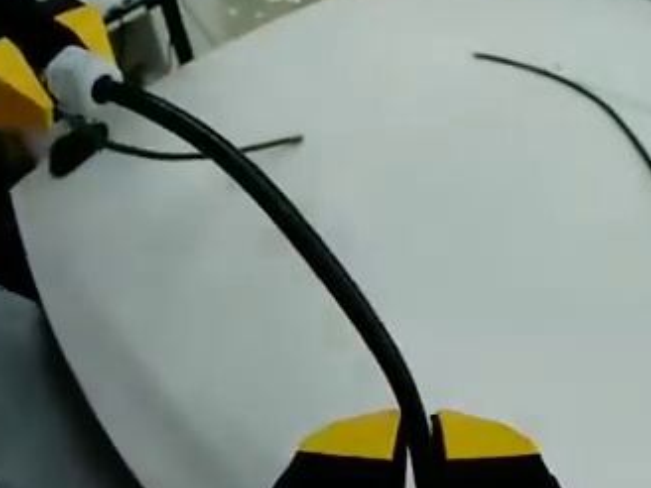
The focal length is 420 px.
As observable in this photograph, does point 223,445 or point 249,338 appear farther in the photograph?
point 249,338

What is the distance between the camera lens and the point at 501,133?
0.366 meters

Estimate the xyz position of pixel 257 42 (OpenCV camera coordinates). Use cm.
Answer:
(-12.4, -32.6, 63.2)

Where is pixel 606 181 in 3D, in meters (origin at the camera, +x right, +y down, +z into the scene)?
(0.240, -0.051, 0.300)

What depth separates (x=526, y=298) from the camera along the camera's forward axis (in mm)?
248

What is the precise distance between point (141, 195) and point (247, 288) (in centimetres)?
18.4

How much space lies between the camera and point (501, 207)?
30.5 centimetres

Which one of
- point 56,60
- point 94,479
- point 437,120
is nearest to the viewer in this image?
point 56,60

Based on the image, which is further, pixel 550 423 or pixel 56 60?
pixel 550 423

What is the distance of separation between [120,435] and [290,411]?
121 millimetres

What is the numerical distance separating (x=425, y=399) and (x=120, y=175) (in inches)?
15.55

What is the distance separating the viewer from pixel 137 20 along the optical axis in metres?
1.881

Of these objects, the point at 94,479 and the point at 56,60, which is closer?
the point at 56,60

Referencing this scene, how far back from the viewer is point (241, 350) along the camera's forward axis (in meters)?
0.265

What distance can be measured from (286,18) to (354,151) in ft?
1.538

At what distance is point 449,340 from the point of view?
0.794ft

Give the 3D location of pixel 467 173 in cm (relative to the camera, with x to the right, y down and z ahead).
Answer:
(11.9, -5.9, 33.7)

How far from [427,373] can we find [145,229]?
0.898 feet

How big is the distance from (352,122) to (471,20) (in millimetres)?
351

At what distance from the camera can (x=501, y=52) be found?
48.7cm

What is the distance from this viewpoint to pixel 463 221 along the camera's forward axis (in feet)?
0.993

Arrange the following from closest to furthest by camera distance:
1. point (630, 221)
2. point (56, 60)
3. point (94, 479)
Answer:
point (56, 60), point (94, 479), point (630, 221)

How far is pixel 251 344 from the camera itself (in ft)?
0.875
